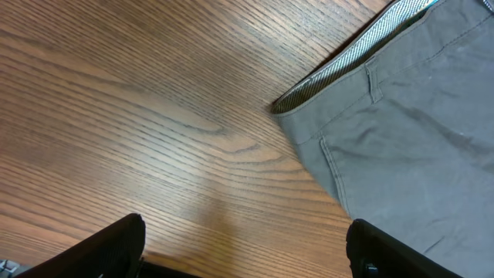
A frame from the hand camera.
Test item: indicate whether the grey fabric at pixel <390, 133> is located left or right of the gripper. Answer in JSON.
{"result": "right"}
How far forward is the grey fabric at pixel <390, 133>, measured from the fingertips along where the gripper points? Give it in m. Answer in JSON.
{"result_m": 0.163}
